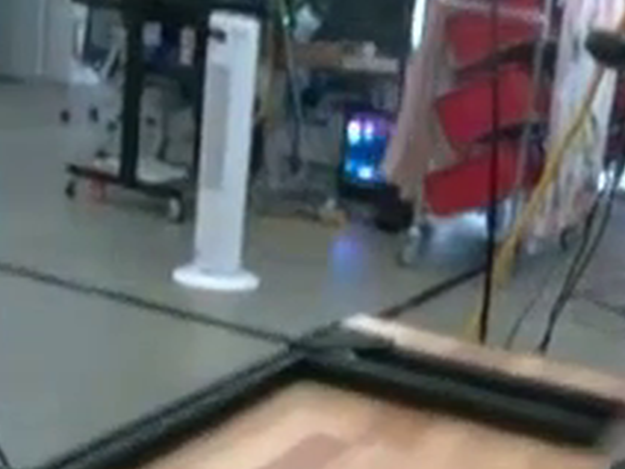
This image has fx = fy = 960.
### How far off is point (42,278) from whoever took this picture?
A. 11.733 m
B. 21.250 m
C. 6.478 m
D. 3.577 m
D

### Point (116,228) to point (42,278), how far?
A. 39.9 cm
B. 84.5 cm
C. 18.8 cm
B

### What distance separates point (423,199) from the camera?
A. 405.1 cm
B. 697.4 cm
A

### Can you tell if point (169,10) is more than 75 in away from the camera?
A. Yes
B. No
A

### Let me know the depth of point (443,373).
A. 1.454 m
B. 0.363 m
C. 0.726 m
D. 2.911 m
C

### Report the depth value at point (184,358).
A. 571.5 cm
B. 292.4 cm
B

